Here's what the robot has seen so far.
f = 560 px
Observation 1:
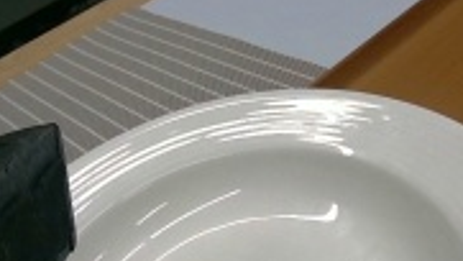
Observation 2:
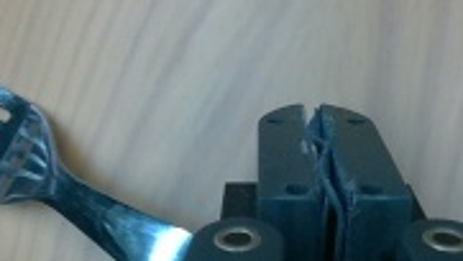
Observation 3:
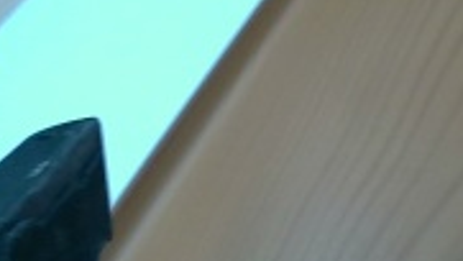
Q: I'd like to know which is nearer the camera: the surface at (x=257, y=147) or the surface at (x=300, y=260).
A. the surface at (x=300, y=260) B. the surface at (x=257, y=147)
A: A
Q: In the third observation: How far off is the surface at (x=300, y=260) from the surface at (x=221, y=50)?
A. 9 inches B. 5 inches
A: B
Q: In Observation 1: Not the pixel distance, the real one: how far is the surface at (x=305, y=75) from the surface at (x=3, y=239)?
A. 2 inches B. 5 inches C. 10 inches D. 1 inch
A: C
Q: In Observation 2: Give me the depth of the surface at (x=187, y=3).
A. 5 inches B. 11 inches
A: A
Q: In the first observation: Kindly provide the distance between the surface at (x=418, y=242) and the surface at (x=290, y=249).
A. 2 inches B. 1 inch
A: A
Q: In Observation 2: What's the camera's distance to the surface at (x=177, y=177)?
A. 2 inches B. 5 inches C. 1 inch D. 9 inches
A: B
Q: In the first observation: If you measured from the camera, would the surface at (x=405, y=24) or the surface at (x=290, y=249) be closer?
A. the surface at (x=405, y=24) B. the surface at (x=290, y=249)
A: B
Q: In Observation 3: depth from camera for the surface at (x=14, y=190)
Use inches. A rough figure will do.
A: 3 inches
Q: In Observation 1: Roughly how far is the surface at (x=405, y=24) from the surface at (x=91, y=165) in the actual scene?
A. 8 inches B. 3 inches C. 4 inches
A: A
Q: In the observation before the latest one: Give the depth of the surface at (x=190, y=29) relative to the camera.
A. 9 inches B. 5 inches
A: B
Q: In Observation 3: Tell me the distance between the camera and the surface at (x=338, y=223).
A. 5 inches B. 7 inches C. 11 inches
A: B
